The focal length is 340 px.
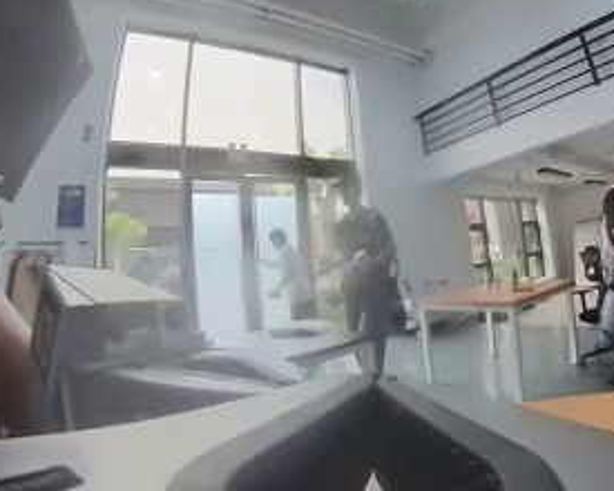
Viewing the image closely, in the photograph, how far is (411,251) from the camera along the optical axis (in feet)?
18.986

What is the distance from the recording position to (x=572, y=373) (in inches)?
93.35

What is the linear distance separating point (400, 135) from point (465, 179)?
189.5 cm

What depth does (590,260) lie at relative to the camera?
620.4cm

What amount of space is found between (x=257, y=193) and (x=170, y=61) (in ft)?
7.903

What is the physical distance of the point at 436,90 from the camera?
5726 millimetres

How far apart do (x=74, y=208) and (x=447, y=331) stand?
17.720 feet

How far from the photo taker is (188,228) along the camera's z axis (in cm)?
465.3

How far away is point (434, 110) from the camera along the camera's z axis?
5813mm

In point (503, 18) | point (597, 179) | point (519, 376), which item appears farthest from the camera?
point (597, 179)

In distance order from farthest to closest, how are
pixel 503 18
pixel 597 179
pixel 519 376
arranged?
pixel 597 179 → pixel 503 18 → pixel 519 376

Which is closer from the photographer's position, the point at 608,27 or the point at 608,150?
the point at 608,27

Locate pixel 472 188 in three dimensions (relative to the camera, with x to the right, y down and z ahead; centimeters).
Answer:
(361.4, -122.0, 673.8)

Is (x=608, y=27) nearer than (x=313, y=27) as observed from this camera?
Yes

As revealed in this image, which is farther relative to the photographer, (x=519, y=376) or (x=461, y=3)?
(x=461, y=3)

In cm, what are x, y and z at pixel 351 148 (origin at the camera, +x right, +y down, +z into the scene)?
(77.0, -173.8, 582.7)

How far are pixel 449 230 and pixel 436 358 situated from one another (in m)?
3.301

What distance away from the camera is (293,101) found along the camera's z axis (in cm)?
546.5

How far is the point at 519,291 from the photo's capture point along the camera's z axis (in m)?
2.611

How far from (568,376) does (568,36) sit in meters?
4.428

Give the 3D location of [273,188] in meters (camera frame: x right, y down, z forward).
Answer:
(-0.532, -0.875, 5.232)

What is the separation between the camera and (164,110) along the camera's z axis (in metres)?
4.542

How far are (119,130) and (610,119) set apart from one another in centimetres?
646.8
